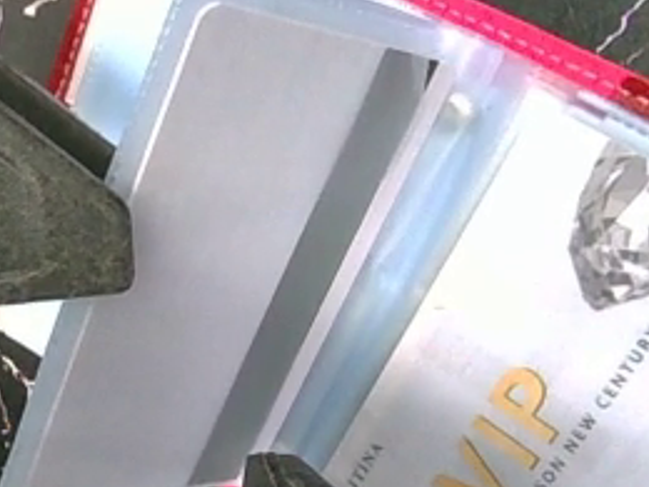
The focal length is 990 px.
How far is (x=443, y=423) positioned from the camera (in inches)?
6.63

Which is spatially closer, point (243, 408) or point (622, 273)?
point (622, 273)

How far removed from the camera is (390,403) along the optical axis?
17.3cm

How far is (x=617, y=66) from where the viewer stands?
162 mm

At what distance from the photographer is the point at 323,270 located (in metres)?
0.171

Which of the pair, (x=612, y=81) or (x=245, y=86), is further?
(x=612, y=81)

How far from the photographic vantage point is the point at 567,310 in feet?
0.518

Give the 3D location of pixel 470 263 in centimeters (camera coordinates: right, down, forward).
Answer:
(2.3, 0.4, 16.5)

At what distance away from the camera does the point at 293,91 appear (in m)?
0.143

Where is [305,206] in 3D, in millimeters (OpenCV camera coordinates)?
(-3, -6, 158)

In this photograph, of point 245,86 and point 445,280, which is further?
point 445,280

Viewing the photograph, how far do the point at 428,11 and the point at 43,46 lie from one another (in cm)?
8.6

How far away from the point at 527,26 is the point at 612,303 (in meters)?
0.045

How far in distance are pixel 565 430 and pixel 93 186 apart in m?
0.084

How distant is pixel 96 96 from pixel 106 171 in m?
0.060

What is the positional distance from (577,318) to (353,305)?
0.037 m

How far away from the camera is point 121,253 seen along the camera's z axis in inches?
5.00

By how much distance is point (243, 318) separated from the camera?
163 millimetres

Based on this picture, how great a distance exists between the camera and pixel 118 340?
14.8cm

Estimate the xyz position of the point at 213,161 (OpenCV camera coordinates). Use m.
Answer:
(-0.016, -0.012, 0.140)

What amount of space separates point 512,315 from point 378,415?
0.030 metres
